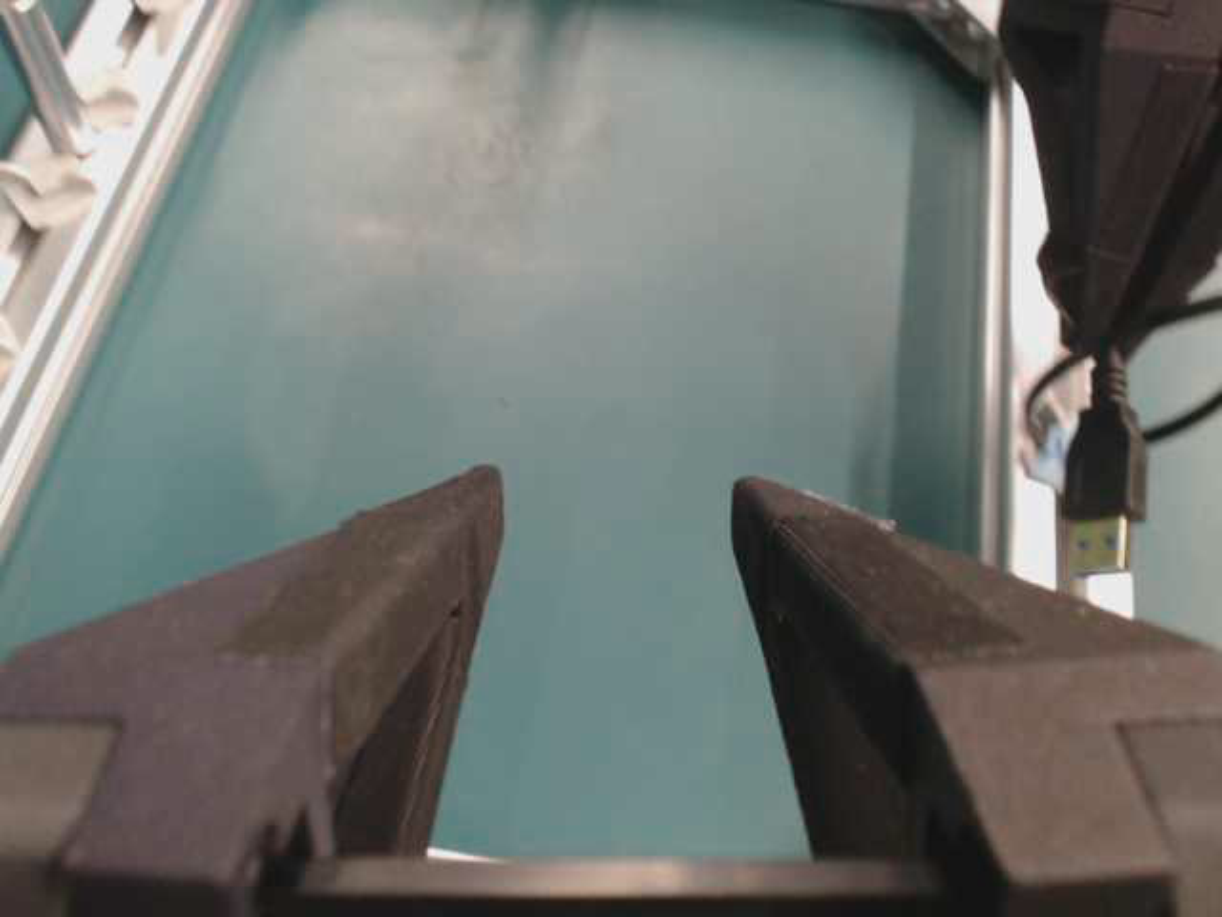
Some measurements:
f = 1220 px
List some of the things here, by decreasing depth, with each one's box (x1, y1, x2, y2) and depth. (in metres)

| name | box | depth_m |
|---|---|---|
| silver metal rod | [980, 63, 1016, 569] | 0.317 |
| silver metal frame | [0, 0, 252, 552] | 0.306 |
| silver metal rod | [0, 0, 95, 157] | 0.290 |

